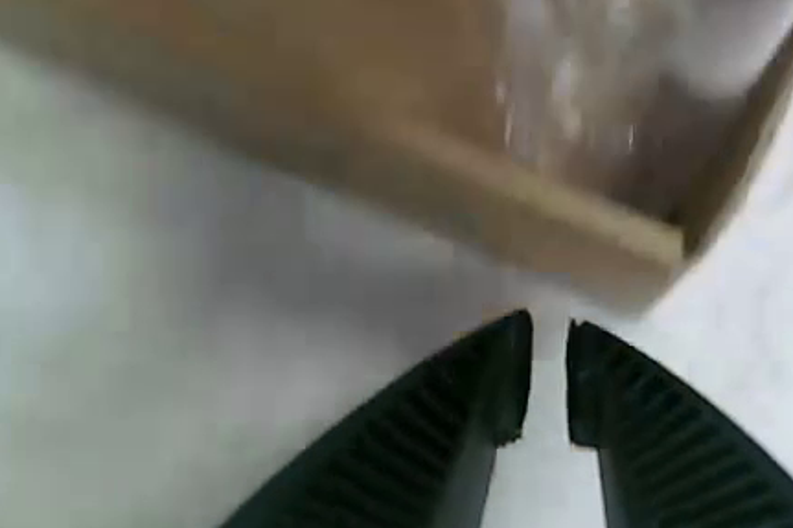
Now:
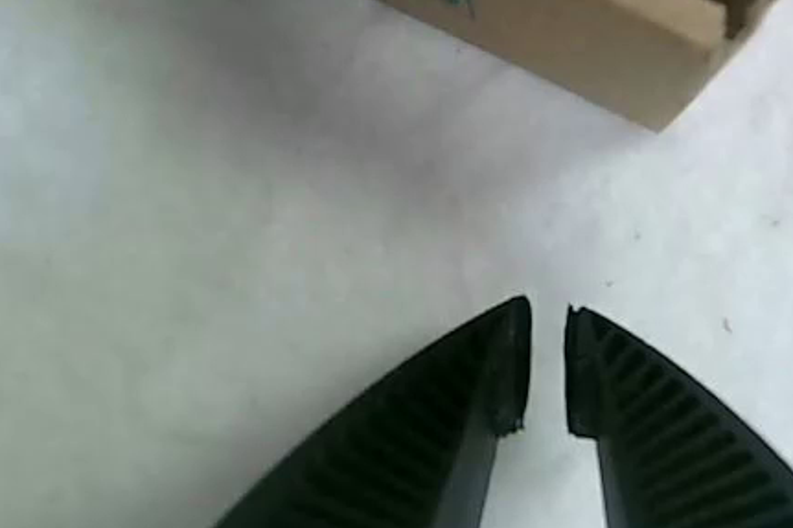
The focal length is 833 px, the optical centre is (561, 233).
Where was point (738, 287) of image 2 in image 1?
hidden
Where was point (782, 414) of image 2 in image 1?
out of view
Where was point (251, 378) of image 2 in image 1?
out of view
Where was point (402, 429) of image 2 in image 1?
on the gripper
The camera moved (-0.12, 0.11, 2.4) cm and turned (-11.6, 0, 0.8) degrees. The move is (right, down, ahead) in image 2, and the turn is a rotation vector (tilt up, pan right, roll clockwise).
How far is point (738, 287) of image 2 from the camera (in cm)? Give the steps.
Same point in image 1: hidden, so can't triangulate
Depth ≈ 13.9 cm
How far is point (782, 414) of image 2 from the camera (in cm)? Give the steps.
Same point in image 1: out of view, so can't triangulate
Depth ≈ 13.6 cm
